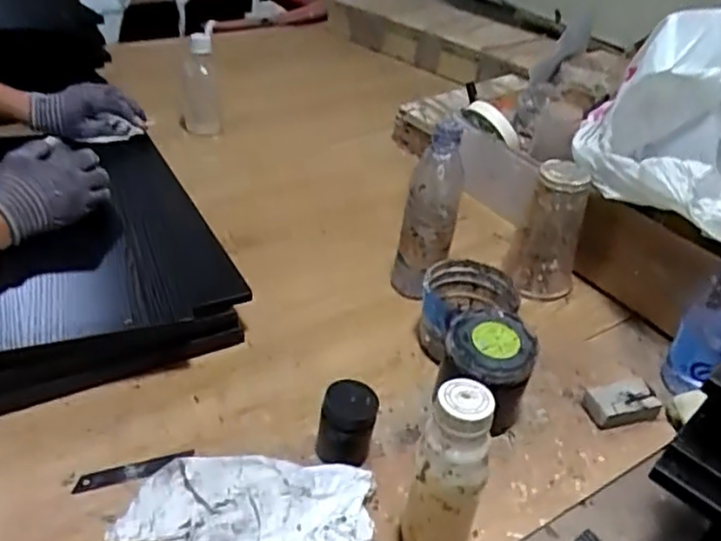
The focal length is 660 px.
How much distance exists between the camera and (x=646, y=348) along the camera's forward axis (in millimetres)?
759

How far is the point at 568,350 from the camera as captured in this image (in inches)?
29.12

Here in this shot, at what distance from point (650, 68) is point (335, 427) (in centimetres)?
45.9

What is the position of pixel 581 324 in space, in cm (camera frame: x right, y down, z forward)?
(26.2, 6.4, 78.0)

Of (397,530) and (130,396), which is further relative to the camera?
(130,396)

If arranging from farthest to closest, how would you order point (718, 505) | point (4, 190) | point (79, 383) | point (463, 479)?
point (4, 190) > point (79, 383) > point (463, 479) > point (718, 505)

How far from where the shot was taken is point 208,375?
0.68 m

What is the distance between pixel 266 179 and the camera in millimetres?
1023

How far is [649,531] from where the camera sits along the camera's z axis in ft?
1.85

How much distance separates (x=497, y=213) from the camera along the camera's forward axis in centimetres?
93.0

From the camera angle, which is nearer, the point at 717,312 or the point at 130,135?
the point at 717,312

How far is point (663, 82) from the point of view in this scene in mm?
660

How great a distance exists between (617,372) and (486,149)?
1.138ft

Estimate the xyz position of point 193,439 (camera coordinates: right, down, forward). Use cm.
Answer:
(-15.7, 15.9, 62.0)

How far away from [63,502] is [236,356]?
0.22m

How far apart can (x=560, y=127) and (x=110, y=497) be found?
2.299 ft

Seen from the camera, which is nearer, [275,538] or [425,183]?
[275,538]

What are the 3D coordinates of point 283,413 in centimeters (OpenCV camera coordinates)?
(-7.4, 13.9, 63.9)

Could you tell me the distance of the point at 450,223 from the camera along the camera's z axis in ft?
2.39

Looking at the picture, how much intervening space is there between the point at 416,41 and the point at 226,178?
44.8 centimetres

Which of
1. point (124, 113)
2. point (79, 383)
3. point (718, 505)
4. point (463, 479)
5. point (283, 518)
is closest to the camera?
point (718, 505)

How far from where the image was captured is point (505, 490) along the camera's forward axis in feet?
1.92

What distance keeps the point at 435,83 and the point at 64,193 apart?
0.86 m
